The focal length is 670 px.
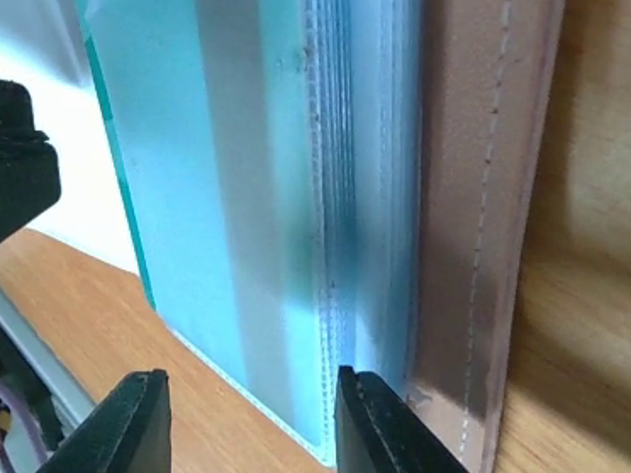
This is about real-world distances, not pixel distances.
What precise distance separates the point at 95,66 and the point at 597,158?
3.21 inches

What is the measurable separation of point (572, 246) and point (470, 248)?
11 millimetres

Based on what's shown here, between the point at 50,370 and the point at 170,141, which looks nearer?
the point at 170,141

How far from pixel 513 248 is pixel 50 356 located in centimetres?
31.2

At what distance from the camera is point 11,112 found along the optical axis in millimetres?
126

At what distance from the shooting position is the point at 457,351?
95mm

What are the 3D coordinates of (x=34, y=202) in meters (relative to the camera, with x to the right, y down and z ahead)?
(-0.052, -0.006, 0.120)

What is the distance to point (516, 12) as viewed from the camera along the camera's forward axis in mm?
64

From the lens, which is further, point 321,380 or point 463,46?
point 321,380

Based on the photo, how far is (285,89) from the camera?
0.258ft

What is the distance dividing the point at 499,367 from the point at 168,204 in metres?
0.06

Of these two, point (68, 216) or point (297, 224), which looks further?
point (68, 216)

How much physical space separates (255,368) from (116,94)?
55 mm

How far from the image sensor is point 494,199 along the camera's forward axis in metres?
0.08

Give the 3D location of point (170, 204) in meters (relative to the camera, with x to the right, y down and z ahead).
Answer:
(-0.026, -0.006, 0.118)

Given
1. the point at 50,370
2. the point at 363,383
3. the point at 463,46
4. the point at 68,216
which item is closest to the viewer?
the point at 463,46

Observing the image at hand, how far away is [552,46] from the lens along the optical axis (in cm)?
6.5

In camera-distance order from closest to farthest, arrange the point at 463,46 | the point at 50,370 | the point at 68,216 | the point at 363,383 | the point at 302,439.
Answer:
the point at 463,46, the point at 363,383, the point at 302,439, the point at 68,216, the point at 50,370

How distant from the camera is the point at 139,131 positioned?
0.11m

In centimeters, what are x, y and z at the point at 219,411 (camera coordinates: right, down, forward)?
(-2.7, 4.8, 18.8)

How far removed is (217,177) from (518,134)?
0.154 ft

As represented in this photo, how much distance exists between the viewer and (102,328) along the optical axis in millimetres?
237

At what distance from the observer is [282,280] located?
101mm
